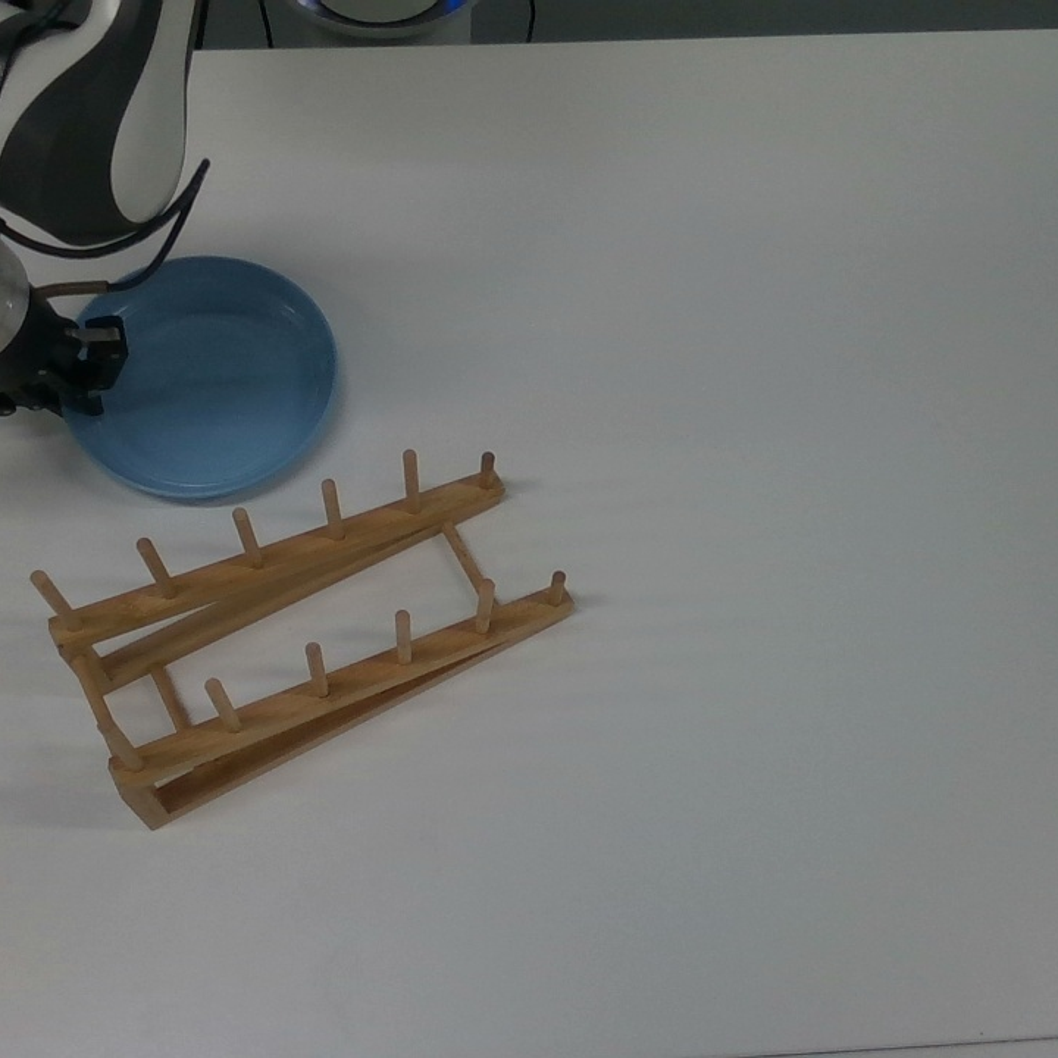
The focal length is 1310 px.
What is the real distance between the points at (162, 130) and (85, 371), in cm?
28.2
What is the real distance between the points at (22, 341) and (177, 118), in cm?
19.2
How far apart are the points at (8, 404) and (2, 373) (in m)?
0.11
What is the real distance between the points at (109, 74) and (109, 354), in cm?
25.6
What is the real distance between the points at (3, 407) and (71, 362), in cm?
7.7
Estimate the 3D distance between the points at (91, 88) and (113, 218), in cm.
6.3
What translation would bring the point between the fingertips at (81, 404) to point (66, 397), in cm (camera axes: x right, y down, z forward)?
-0.8, -0.4, -0.9
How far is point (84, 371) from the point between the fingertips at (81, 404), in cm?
5.7
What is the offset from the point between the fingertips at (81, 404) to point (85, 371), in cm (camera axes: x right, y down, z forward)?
1.9, -1.8, -5.1
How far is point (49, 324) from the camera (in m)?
0.80
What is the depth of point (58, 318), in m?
0.82
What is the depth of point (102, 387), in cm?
89.0
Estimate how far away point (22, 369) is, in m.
0.79
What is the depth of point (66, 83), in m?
0.62
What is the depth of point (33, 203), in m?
0.65
